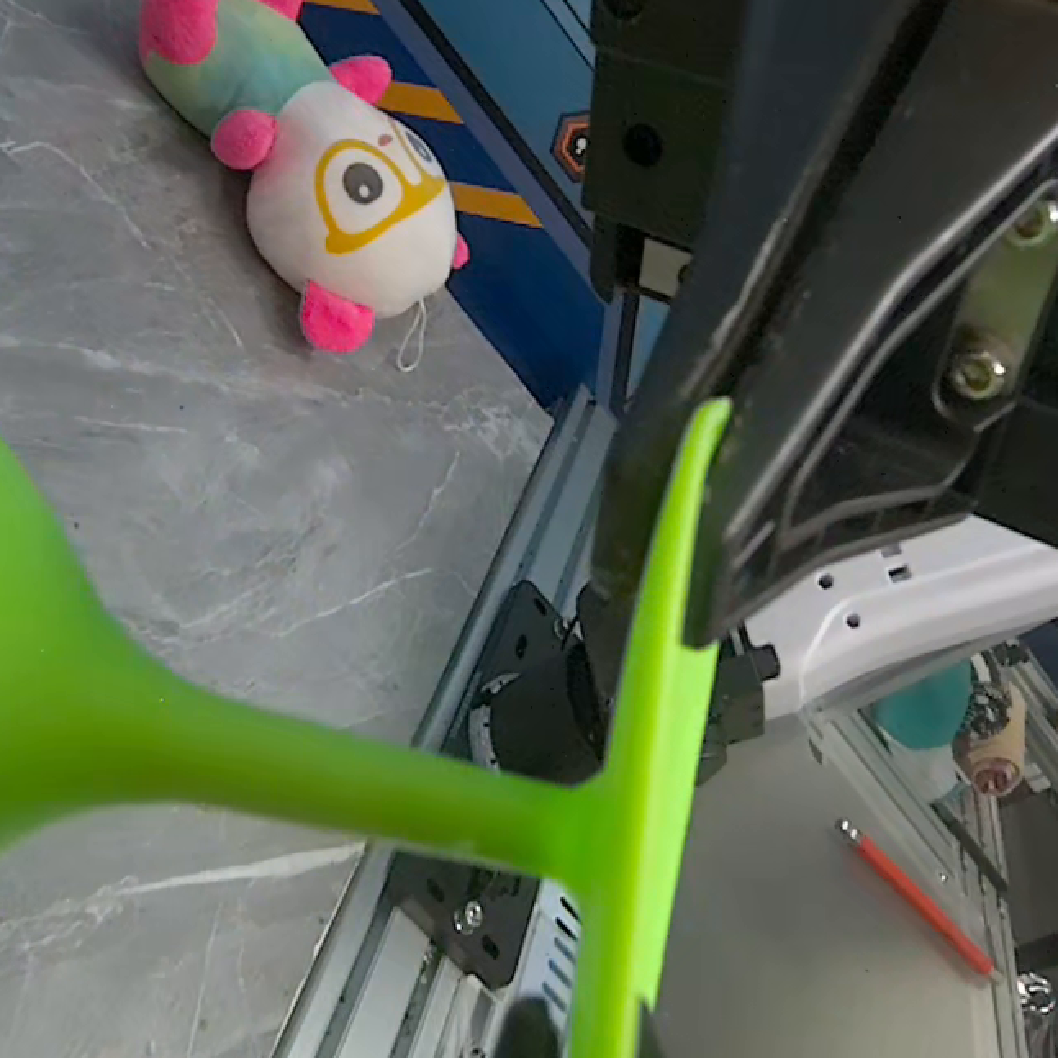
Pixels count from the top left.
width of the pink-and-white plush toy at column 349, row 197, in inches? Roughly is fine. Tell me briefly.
Probably around 4in.
